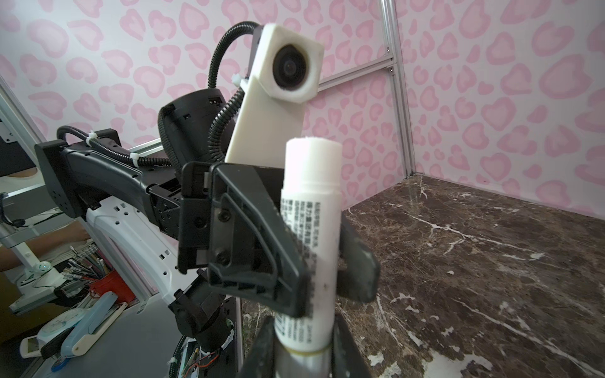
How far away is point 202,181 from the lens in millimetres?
132

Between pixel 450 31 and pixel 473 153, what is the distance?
315 millimetres

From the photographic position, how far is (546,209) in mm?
460

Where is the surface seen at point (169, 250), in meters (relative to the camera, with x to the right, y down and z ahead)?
(-0.233, 0.100, 0.375)

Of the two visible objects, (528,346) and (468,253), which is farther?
(468,253)

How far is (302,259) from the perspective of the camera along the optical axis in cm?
6.7

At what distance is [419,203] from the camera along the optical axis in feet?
2.065

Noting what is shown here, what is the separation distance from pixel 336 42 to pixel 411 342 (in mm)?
757

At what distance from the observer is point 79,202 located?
324 millimetres

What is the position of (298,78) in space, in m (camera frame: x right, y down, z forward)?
(-0.001, -0.060, 0.123)

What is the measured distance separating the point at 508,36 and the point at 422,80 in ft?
0.763

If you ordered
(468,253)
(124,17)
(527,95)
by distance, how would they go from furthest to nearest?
(124,17) → (527,95) → (468,253)

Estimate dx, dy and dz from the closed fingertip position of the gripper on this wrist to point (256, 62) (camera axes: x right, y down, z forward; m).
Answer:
(-0.023, -0.116, 0.022)

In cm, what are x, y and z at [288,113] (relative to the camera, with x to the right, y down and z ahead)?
(-0.8, -4.7, 14.1)

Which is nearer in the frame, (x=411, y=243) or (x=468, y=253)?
(x=468, y=253)

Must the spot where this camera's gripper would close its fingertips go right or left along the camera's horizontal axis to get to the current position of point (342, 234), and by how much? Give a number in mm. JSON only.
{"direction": "right", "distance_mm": 19}

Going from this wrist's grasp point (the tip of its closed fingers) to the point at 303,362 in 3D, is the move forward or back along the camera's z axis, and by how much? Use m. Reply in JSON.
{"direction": "back", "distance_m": 0.017}

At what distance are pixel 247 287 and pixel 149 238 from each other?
14.06 inches

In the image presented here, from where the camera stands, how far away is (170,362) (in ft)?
1.395

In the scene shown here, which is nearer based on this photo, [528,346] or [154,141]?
[528,346]

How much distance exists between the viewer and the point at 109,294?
623 millimetres

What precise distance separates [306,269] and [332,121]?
2.391 feet

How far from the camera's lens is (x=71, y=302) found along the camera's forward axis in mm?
912

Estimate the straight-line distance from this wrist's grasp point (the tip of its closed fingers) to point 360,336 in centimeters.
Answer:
33.8

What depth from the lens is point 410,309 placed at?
370 millimetres

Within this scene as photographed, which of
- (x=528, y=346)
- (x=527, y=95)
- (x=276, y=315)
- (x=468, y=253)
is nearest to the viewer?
(x=276, y=315)

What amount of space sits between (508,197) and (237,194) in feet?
2.296
